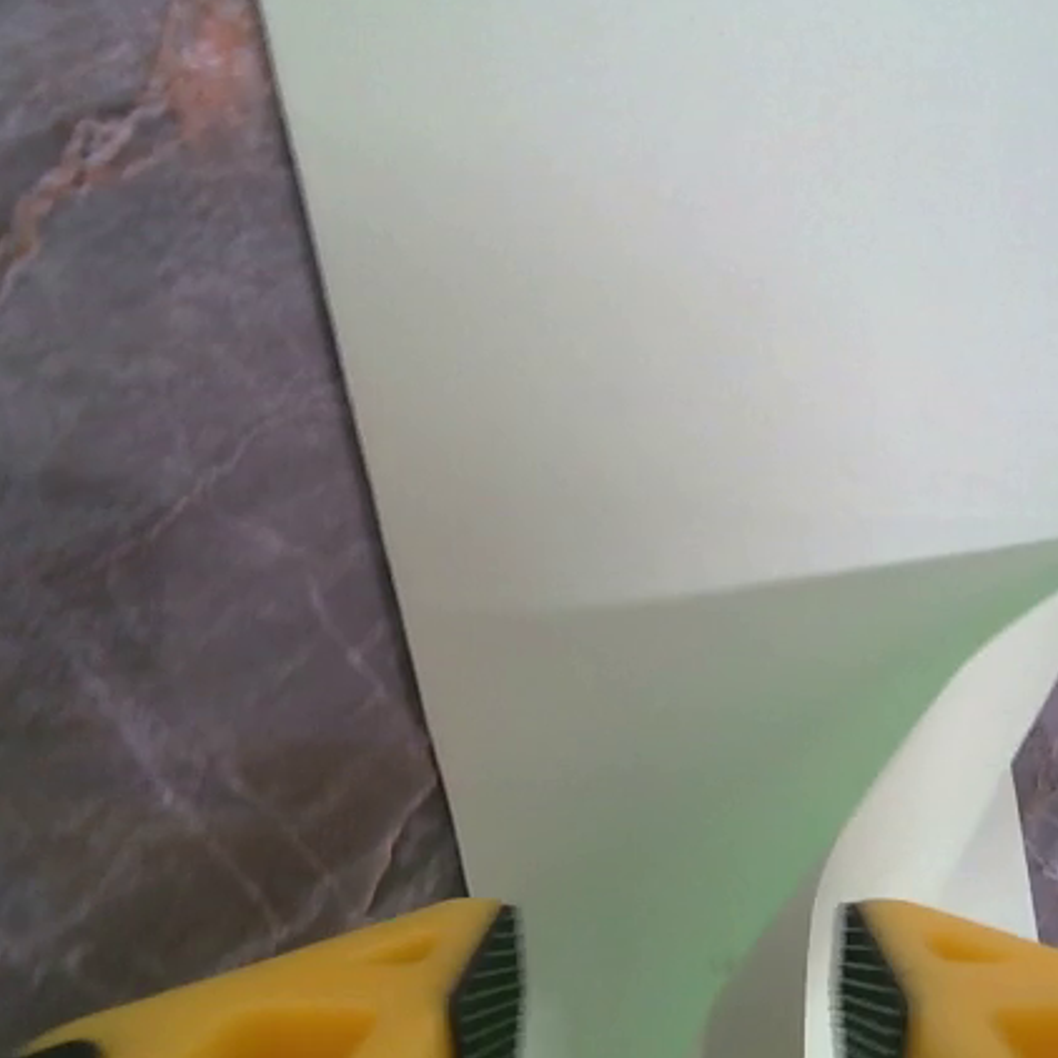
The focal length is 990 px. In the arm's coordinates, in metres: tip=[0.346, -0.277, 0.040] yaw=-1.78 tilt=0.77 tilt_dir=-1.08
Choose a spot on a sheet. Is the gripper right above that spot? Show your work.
Sheet: at (703, 352)
Where the gripper would land: (546, 882)
Error right in the image ≈ 0.023 m
Error up in the image ≈ 0.064 m
Image right, in the arm's axes = (cos(yaw), sin(yaw)) = (cos(-1.78), sin(-1.78)) = (-0.208, -0.978)
Image up, in the arm's axes = (-sin(yaw), cos(yaw)) = (0.978, -0.208)
Move = error right × image right + error up × image up = 0.023 × (-0.208, -0.978) + 0.064 × (0.978, -0.208) = (0.058, -0.036) m
Goal = tip + move = (0.346, -0.277) + (0.058, -0.036) = (0.404, -0.313) m
Length of the move = √(0.058² + (-0.036)²) = 0.068 m
Lined up (within 0.02 m)? 0.068 ≥ 0.02, so no
